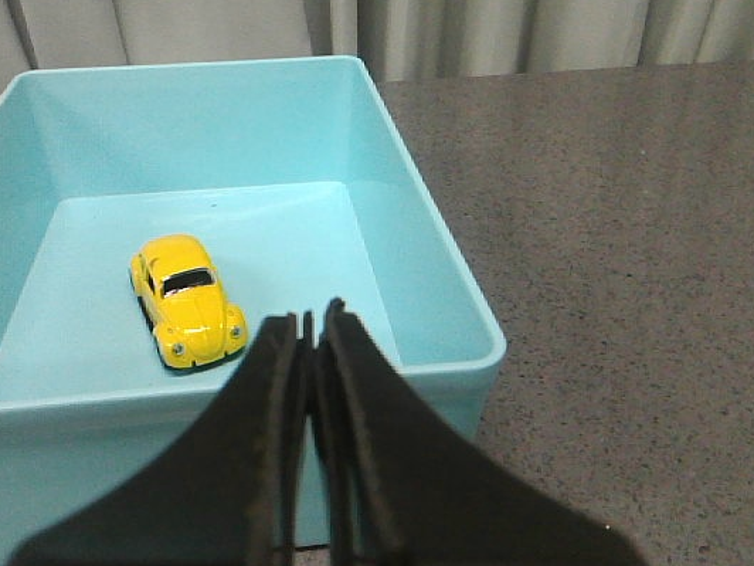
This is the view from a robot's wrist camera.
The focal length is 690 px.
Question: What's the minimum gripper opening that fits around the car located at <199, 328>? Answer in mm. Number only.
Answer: 47

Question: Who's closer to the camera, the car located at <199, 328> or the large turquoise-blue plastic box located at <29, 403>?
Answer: large turquoise-blue plastic box

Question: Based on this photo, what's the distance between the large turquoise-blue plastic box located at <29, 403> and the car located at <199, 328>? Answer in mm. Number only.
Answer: 147

